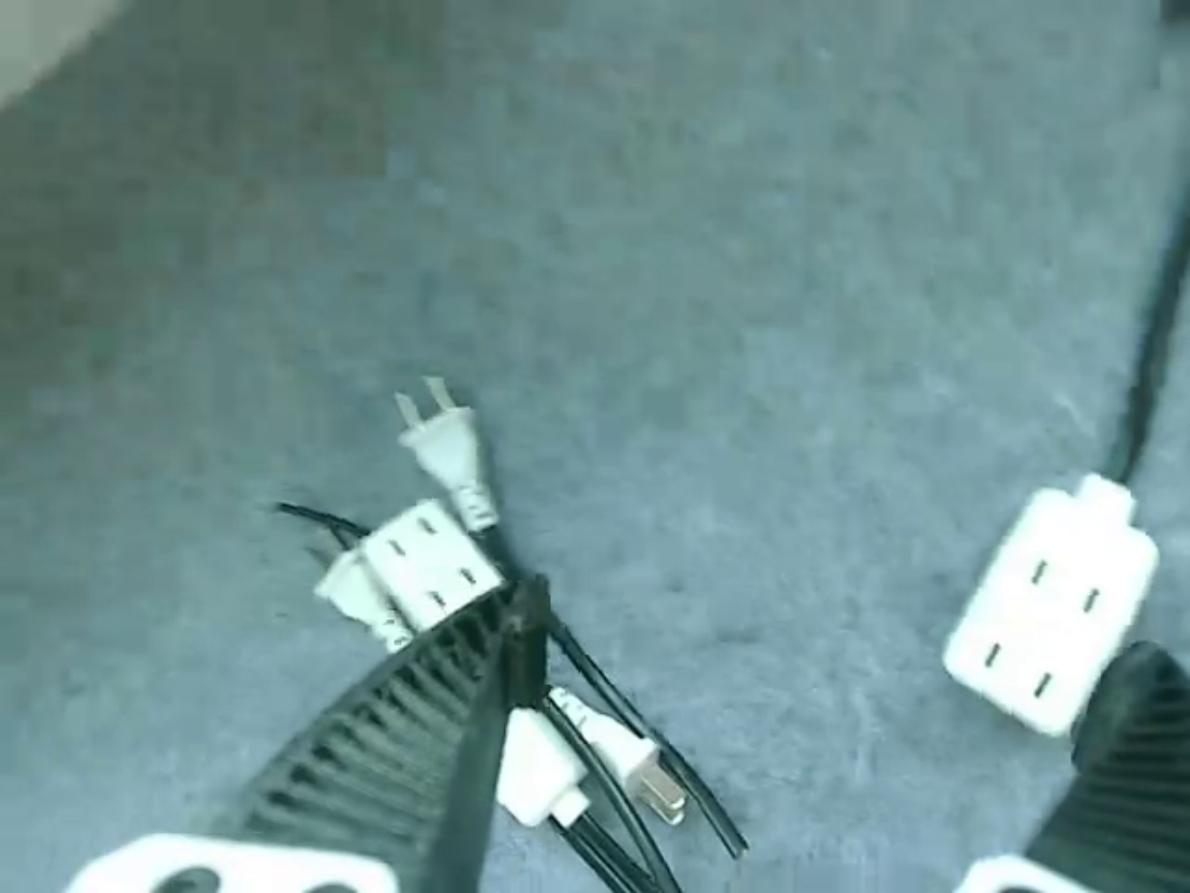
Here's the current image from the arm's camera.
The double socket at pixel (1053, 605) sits 0.217m from the camera.
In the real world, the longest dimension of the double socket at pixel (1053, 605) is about 0.065m.
